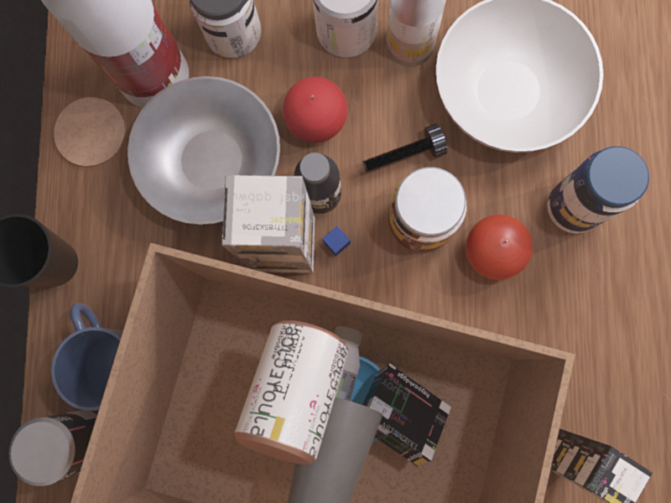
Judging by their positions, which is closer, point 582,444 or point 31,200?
point 582,444

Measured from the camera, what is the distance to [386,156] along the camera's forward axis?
0.841m

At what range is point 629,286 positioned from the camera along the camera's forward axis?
83.4cm

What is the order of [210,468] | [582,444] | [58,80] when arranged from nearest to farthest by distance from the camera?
[582,444]
[210,468]
[58,80]

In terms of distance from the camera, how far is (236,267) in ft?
2.061

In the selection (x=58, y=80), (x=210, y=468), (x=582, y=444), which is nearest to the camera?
(x=582, y=444)

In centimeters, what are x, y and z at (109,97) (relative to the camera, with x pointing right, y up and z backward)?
(-28.0, 19.1, -88.8)

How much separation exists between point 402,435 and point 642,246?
0.367 metres

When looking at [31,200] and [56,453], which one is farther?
[31,200]

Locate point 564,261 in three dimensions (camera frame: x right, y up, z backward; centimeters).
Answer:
(26.9, -1.1, -84.0)

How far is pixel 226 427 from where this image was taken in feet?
2.692

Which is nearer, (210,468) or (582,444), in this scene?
(582,444)

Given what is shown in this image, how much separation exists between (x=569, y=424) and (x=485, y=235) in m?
0.238

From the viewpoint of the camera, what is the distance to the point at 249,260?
0.750 m

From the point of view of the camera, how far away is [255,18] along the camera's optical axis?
2.763 feet

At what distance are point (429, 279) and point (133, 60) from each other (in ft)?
1.338

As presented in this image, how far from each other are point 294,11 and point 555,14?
0.315 m

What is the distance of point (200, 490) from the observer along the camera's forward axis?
81.1 cm

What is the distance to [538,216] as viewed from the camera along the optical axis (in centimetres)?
84.9

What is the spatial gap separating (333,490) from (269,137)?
1.330 ft

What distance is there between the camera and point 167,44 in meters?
0.790

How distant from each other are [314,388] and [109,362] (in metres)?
0.332

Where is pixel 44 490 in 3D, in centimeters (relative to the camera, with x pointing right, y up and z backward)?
(-33.3, -27.4, -81.9)
